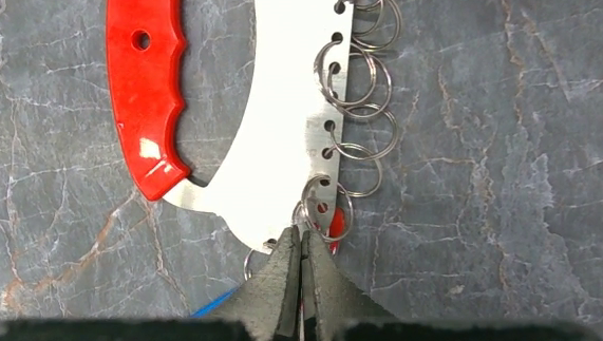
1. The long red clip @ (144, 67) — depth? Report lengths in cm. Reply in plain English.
The depth is 16.8 cm.
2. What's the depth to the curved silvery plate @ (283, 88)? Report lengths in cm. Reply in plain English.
16.6 cm, roughly.
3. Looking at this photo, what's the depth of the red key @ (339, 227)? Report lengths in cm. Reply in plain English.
Estimated at 17.4 cm.
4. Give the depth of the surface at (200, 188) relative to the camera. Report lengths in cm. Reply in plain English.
The depth is 17.7 cm.
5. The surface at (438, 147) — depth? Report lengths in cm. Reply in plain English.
Depth: 16.7 cm.
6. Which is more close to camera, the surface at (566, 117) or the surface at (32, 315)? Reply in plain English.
That's the surface at (566, 117).
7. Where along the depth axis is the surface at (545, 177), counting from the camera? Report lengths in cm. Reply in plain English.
I'd estimate 16.6 cm.
